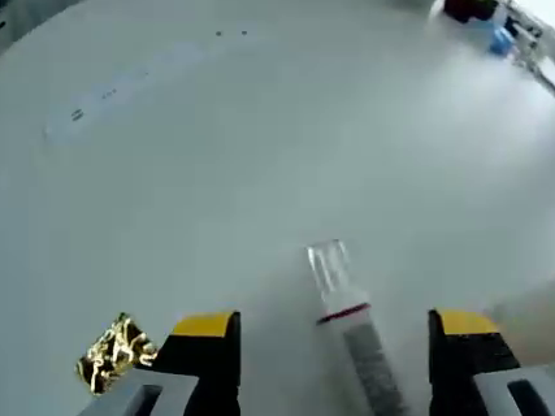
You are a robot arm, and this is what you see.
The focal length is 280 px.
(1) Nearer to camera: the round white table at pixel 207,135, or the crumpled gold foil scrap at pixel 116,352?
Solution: The crumpled gold foil scrap.
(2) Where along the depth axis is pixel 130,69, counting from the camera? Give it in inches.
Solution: 10.1 in.
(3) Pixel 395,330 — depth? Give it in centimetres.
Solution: 15.0 cm.
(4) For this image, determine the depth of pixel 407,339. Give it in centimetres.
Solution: 14.7 cm.
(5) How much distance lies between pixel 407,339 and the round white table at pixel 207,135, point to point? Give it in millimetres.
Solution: 209 mm.
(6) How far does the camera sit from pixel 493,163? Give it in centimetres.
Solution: 23.4 cm.
